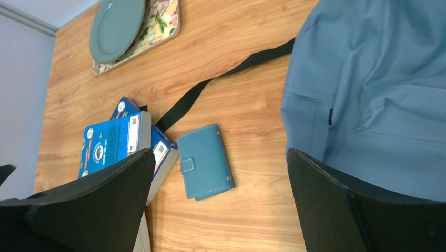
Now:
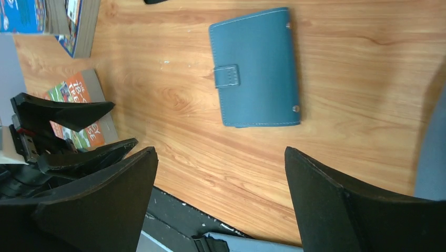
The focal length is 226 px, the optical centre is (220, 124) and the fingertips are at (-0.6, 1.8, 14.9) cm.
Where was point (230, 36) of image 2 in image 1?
[189, 142]
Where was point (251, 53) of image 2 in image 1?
[200, 149]
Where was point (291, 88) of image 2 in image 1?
[223, 165]
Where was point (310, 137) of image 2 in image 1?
[243, 197]
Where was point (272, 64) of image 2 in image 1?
[211, 153]
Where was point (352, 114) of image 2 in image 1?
[260, 175]
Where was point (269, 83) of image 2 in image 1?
[211, 164]
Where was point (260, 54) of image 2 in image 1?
[204, 149]
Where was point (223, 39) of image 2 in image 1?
[185, 143]
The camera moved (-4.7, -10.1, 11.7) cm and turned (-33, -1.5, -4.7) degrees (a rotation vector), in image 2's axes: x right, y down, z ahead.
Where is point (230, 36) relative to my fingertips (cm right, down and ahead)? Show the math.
Match in image 1: (189, 142)
Lens distortion: small
Without the rotation = (189, 142) rotated by (33, 1.5, 4.7) degrees = (196, -1)
Shift in y = -1 - 36 = -37 px
Pixels from centre = -1 - 124 = -125 px
Depth = (focal length · move down - pixels from centre · move ahead) / shift = (226 · (-10.1) - (-125) · 11.7) / (-37) = (-2282.6 - (-1462.5)) / (-37) = -820.1 / (-37) = 22.2 cm
Right of the camera = (x - centre x) · depth / focal length = (230 - 220) · 22.2 / 226 = 1.0 cm
Down from the camera = (y - centre y) · depth / focal length = (36 - 124) · 22.2 / 226 = -8.6 cm
Offset = (right, down, depth) - fingertips = (1.0, -8.6, 22.2) - (-0.6, 1.8, 14.9) = (1.6, -10.4, 7.3) cm
Would the fingertips close on that exact spot? no
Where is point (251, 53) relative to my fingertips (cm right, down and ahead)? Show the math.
Match in image 1: (200, 149)
Lens distortion: small
Without the rotation = (200, 149) rotated by (33, 1.5, 4.7) degrees = (208, 9)
Shift in y = 9 - 53 = -44 px
Pixels from centre = 9 - 124 = -115 px
Depth = (focal length · move down - pixels from centre · move ahead) / shift = (226 · (-10.1) - (-115) · 11.7) / (-44) = (-2282.6 - (-1345.5)) / (-44) = -937.1 / (-44) = 21.3 cm
Right of the camera = (x - centre x) · depth / focal length = (251 - 220) · 21.3 / 226 = 2.9 cm
Down from the camera = (y - centre y) · depth / focal length = (53 - 124) · 21.3 / 226 = -6.7 cm
Offset = (right, down, depth) - fingertips = (2.9, -6.7, 21.3) - (-0.6, 1.8, 14.9) = (3.5, -8.5, 6.4) cm
Would the fingertips close on that exact spot? no
